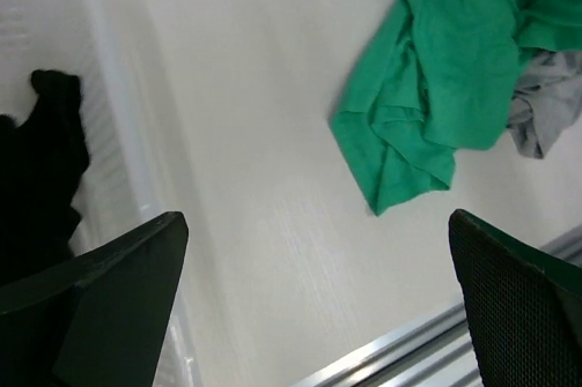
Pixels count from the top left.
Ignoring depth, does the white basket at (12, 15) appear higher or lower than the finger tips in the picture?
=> Higher.
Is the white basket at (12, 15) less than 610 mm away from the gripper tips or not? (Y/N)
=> Y
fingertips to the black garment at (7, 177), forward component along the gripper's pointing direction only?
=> 78 mm forward.
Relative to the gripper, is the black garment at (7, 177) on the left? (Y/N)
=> Y
